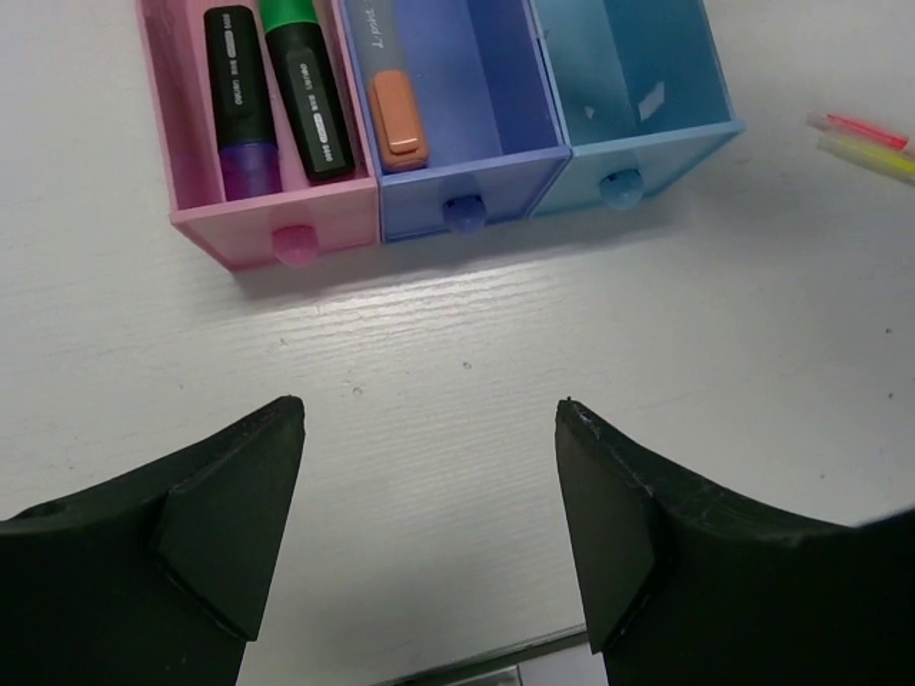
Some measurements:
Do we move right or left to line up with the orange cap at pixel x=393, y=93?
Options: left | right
left
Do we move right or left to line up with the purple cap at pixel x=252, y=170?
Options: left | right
left
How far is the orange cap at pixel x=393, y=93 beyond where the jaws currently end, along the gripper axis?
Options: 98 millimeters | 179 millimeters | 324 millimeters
179 millimeters
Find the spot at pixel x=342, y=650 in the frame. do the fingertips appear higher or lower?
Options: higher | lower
higher
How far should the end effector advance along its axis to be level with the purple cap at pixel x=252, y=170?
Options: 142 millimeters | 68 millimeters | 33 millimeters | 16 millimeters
142 millimeters
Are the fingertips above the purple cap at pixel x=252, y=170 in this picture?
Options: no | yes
no
